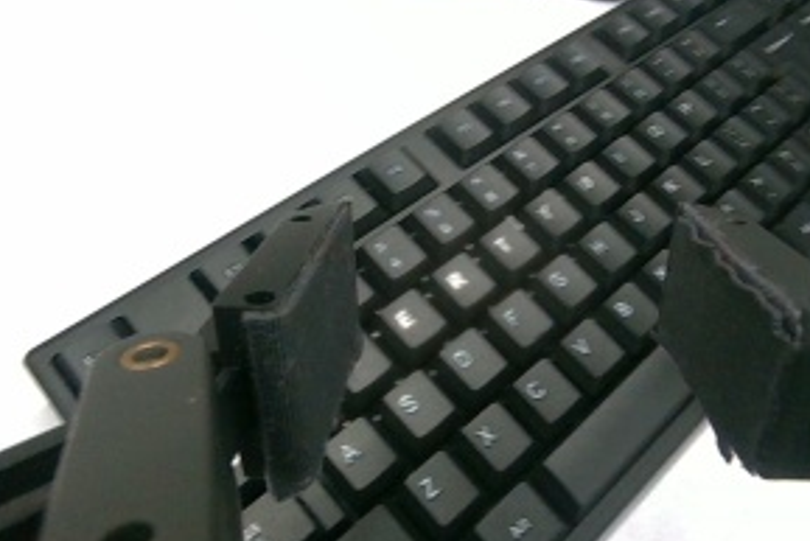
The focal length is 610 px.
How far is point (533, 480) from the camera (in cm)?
15.3
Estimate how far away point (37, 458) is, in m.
0.071
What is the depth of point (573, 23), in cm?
26.6
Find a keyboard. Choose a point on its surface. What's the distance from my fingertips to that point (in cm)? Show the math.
Where the fingertips would meet: pixel (498, 278), depth ≈ 10.8 cm
Keyboard: pixel (760, 93), depth ≈ 23.2 cm
Ahead = object depth - fingertip depth = 23.2 - 10.8 = 12.4 cm
Right of the fingertips ≈ 10.7 cm
Down from the fingertips ≈ -7.7 cm
Distance = √(ahead² + right² + down²) = √(12.4² + 10.7² + (-7.7)²) = 18.1 cm
